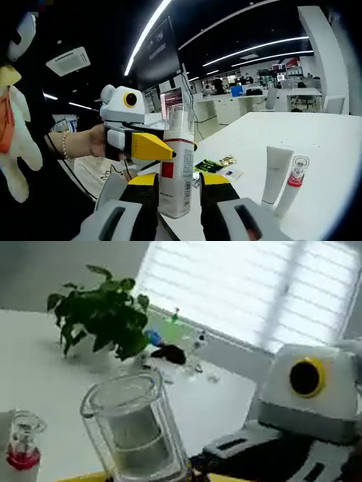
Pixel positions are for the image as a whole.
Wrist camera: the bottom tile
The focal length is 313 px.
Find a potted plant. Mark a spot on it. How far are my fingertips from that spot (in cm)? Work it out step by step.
Where the fingertips would meet: pixel (151, 455), depth: about 12.4 cm
Potted plant: pixel (104, 313), depth: about 102.2 cm
Forward = object depth - fingertip depth = 102.2 - 12.4 = 89.8 cm
Right of the fingertips: about -17.4 cm
Down from the fingertips: about -11.9 cm
Distance = sqrt(forward^2 + right^2 + down^2) = sqrt(89.8^2 + (-17.4)^2 + (-11.9)^2) = 92.2 cm
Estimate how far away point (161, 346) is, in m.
1.65
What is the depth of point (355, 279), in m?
2.17
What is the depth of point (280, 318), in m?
2.39
